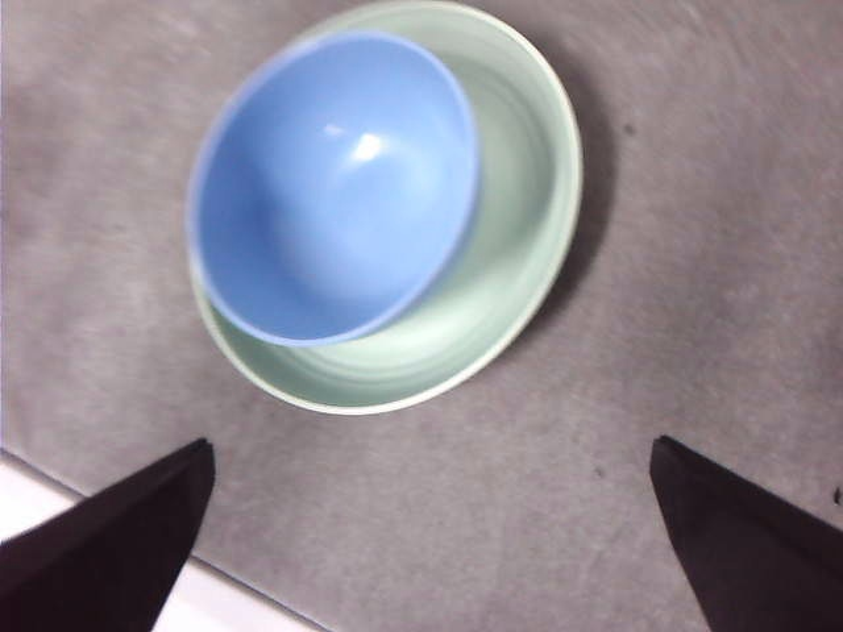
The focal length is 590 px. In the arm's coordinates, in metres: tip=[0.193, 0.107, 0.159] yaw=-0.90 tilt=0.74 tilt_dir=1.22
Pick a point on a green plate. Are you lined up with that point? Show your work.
Green plate: pixel (416, 358)
Where the gripper would land, going straight down: (576, 461)
Gap right in the picture ≈ -0.069 m
Gap up in the picture ≈ 0.045 m
Picture right, in the arm's axes = (cos(yaw), sin(yaw)) = (cos(-0.90), sin(-0.90)) = (0.622, -0.783)
Picture up, in the arm's axes = (-sin(yaw), cos(yaw)) = (0.783, 0.622)
Move = gap right × picture right + gap up × picture up = -0.069 × (0.622, -0.783) + 0.045 × (0.783, 0.622) = (-0.008, 0.082) m
New position = tip + move = (0.193, 0.107) + (-0.008, 0.082) = (0.185, 0.189) m
Length of the move = √((-0.008)² + 0.082²) = 0.082 m
Lined up (within 0.02 m)? 0.082 ≥ 0.02, so no
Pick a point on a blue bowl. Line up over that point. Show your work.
Blue bowl: pixel (335, 183)
Where the gripper would land, going straight down: (576, 461)
Gap right in the picture ≈ -0.114 m
Gap up in the picture ≈ 0.138 m
Picture right, in the arm's axes = (cos(yaw), sin(yaw)) = (cos(-0.90), sin(-0.90)) = (0.622, -0.783)
Picture up, in the arm's axes = (-sin(yaw), cos(yaw)) = (0.783, 0.622)
Move = gap right × picture right + gap up × picture up = -0.114 × (0.622, -0.783) + 0.138 × (0.783, 0.622) = (0.037, 0.175) m
New position = tip + move = (0.193, 0.107) + (0.037, 0.175) = (0.230, 0.282) m
Length of the move = √(0.037² + 0.175²) = 0.179 m
Already lined up (within 0.02 m)? 0.179 ≥ 0.02, so no
